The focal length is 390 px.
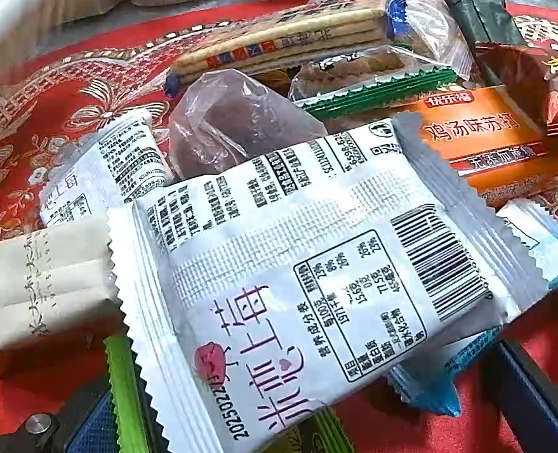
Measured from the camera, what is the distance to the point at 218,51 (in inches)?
6.49

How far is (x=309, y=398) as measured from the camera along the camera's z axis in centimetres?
7.8

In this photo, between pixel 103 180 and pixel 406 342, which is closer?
pixel 406 342

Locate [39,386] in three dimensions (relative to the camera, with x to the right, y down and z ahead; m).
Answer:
(-0.092, 0.058, 0.118)

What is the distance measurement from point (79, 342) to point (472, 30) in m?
0.245

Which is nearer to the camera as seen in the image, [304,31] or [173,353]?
[173,353]

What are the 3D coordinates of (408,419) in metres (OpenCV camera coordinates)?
(0.039, 0.060, 0.106)

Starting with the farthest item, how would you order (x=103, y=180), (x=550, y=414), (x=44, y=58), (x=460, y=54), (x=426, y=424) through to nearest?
(x=44, y=58) > (x=460, y=54) > (x=103, y=180) > (x=426, y=424) > (x=550, y=414)

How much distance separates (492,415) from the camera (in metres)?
0.101

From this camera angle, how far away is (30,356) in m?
0.123

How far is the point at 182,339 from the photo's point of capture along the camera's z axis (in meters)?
0.088

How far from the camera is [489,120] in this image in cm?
13.4

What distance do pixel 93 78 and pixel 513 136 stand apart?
25.7cm

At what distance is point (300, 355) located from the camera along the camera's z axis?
0.266 feet

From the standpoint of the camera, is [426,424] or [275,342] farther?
[426,424]

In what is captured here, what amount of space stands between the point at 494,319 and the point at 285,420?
0.055 meters

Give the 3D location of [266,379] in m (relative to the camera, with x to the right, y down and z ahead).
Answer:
(-0.003, 0.033, 0.081)

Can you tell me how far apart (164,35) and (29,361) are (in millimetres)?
244

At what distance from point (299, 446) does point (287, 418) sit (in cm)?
1.5

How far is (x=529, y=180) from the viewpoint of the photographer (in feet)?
0.416

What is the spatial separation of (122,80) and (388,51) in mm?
174

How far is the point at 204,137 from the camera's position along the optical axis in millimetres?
130

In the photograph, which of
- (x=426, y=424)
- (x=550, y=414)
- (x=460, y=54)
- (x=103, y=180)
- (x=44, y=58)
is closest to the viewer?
(x=550, y=414)
